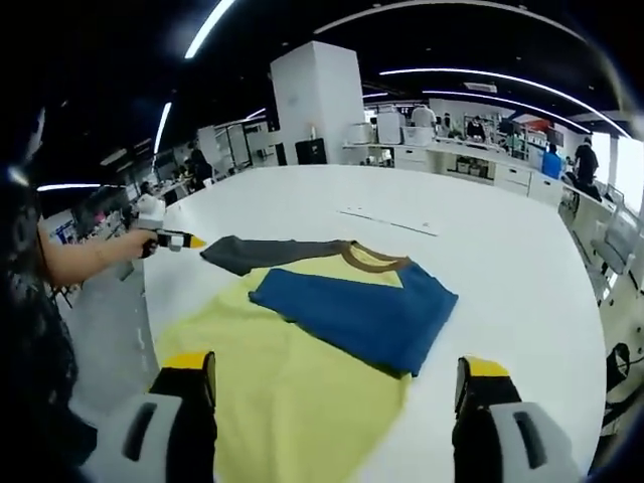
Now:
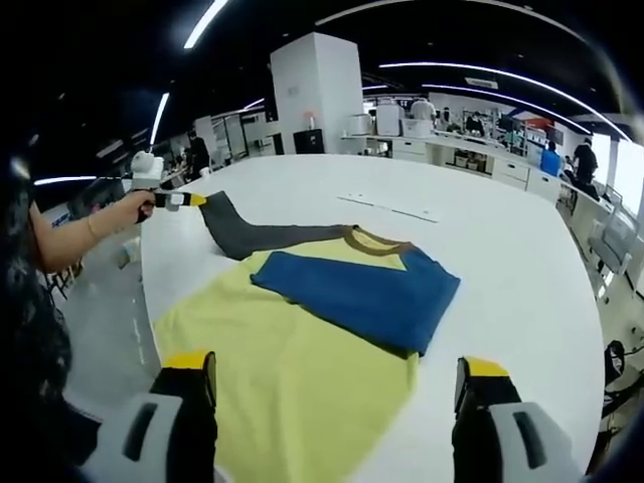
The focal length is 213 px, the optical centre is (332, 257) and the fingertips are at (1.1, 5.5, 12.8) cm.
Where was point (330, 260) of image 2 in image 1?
[327, 277]
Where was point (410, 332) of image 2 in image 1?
[404, 352]
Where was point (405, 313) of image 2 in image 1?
[399, 332]
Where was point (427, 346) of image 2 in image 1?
[420, 366]
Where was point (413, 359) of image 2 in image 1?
[406, 379]
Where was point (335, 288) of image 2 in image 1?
[331, 307]
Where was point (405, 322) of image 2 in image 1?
[399, 341]
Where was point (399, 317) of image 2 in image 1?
[394, 336]
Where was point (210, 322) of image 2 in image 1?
[209, 339]
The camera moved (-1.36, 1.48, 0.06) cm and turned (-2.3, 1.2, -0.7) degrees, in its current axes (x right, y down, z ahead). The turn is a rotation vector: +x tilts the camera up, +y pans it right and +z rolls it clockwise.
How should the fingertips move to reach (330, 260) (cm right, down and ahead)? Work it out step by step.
Match in image 1: (327, 277)
Lens distortion: small
Without the rotation = (327, 277) rotated by (2.3, -1.2, 0.7) degrees = (322, 268)
Disparity in x = 322 − 330 = -8 px, too small to triangulate
Depth by eye ≈ 35.8 cm
Right of the camera = (x − centre x) × depth ÷ focal length = (330 − 332) × 35.8 ÷ 213 = -0.3 cm
Down from the camera = (y − centre y) × depth ÷ focal length = (260 − 257) × 35.8 ÷ 213 = 0.5 cm
From the fingertips = (right, down, depth) − fingertips = (-0.3, 0.5, 35.8) − (1.1, 5.5, 12.8) = (-1.4, -5.0, 23.0) cm
Between the fingers? no
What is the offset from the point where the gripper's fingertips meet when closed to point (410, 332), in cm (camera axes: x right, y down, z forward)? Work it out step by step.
Match in image 1: (404, 352)
Lens distortion: noticeable, but triangulation still works here
Without the rotation = (404, 352) rotated by (2.3, -1.2, 0.7) degrees = (397, 342)
Disparity in x = 397 − 410 = -13 px
Pixels from centre = 397 − 332 = 65 px
Depth = (focal length × move right − pixels from centre × move ahead) ÷ disparity = (213 × (-1.36) − 65 × 0.06) ÷ (-13) = (-289.68 − 3.9) ÷ (-13) = -293.58 ÷ (-13) = 22.6 cm
Right of the camera ≈ 9.1 cm
Down from the camera ≈ 8.8 cm
From the fingertips = (right, down, depth) − fingertips = (9.1, 8.8, 22.6) − (1.1, 5.5, 12.8) = (8.0, 3.3, 9.8) cm
Between the fingers? no
